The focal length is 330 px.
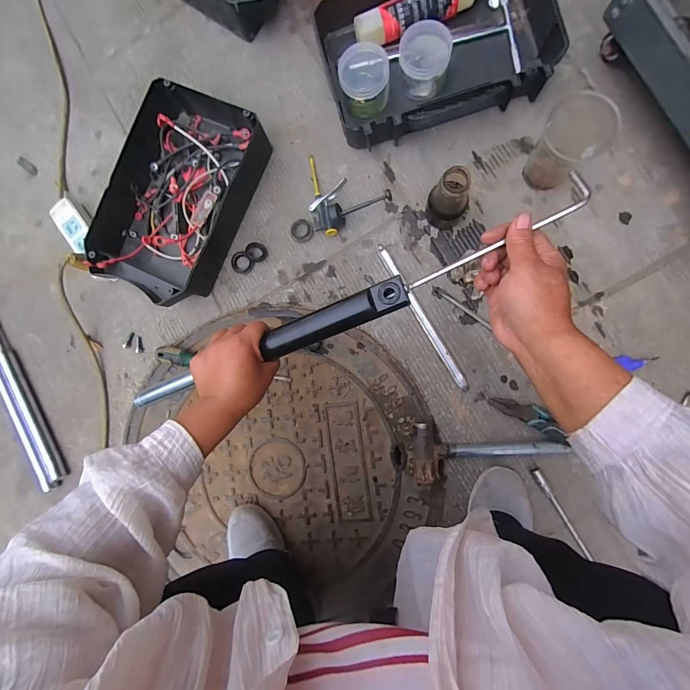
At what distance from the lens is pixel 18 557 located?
0.792 ft

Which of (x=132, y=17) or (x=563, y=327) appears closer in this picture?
(x=563, y=327)

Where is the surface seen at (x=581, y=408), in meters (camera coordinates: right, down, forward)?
(0.190, 0.051, 0.268)

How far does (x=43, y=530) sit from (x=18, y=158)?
855 mm

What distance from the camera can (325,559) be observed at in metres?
0.61

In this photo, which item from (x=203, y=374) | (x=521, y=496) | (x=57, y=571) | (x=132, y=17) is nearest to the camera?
(x=57, y=571)

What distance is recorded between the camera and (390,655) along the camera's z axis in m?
0.21

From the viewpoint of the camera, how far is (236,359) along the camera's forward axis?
0.38 metres

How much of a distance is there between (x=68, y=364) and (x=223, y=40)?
0.73 metres

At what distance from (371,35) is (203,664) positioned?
0.84m

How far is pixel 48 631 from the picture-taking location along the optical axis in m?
0.21

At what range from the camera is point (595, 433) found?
26.2 centimetres

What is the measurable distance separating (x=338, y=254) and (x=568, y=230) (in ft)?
1.30

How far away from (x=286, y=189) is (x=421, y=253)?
0.28 meters

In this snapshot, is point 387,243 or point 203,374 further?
point 387,243

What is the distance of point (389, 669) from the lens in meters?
0.20

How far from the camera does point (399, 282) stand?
1.166 ft

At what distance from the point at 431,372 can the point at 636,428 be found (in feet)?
1.14

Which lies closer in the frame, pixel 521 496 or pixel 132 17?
pixel 521 496

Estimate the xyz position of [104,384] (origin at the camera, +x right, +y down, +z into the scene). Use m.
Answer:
(-0.481, 0.079, 0.667)

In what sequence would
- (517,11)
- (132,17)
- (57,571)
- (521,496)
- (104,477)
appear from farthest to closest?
(132,17)
(517,11)
(521,496)
(104,477)
(57,571)

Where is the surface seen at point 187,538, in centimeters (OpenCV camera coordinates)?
(-30.3, 37.4, 64.1)

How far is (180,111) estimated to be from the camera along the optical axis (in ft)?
2.12
